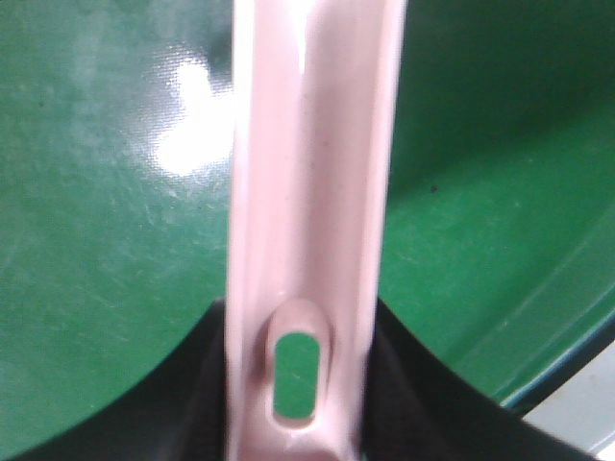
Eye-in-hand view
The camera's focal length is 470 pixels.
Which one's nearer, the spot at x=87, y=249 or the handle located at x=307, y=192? The handle located at x=307, y=192.
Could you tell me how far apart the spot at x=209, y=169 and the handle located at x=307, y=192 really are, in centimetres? 7.0 cm.
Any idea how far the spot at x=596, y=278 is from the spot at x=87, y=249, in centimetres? 20.3 cm.
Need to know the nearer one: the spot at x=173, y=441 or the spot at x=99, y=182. The spot at x=173, y=441.
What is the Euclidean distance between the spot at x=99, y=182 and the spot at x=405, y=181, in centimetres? 11.5 cm.
